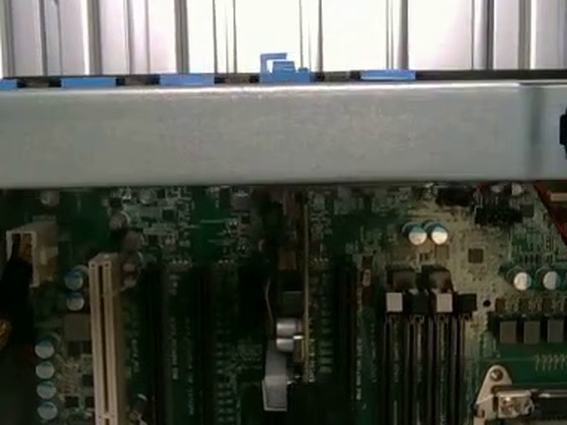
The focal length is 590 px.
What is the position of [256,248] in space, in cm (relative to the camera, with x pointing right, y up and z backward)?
(-1.2, -1.5, -25.4)

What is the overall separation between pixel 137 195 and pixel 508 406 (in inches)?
7.31

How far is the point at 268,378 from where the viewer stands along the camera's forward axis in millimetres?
200

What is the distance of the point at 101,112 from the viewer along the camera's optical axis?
0.095 meters

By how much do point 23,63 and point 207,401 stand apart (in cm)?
17.2

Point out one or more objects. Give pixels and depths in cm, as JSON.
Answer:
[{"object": "motherboard", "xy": [423, 308], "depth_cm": 24.6}]

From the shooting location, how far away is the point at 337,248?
0.837 feet

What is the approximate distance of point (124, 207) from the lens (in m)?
0.251

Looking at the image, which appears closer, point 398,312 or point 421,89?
point 421,89

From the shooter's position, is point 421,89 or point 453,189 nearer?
point 421,89

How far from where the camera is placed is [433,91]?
0.096 meters

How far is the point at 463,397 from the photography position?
10.39 inches

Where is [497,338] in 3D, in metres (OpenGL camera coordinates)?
(0.094, -0.055, -0.261)

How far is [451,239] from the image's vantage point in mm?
255

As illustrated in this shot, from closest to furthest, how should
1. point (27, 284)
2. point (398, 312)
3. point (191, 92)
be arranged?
point (191, 92)
point (27, 284)
point (398, 312)

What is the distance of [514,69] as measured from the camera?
0.265 metres

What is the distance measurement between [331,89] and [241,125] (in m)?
0.016

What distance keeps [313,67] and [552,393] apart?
17.9 cm
